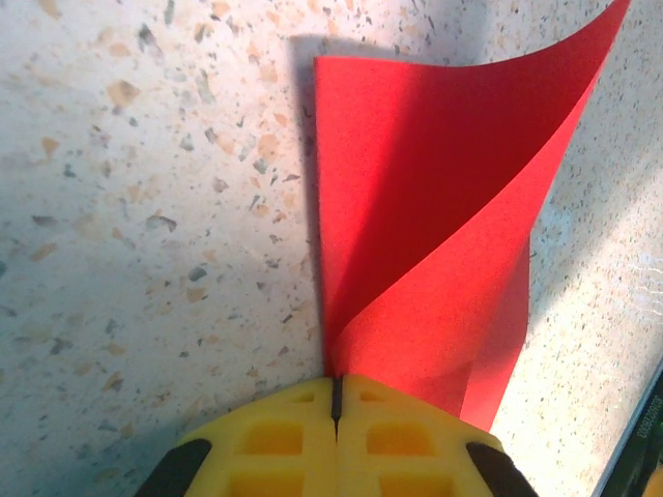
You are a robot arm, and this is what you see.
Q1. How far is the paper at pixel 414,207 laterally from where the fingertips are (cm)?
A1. 1.8 centimetres right

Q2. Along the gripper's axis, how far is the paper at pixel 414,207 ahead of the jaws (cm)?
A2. 2.0 centimetres

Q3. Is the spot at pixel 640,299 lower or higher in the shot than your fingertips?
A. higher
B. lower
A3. A.

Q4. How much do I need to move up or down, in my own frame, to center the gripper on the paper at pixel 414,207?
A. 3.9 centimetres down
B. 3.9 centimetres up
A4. B.

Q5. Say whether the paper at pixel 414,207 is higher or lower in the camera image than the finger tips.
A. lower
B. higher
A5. B.

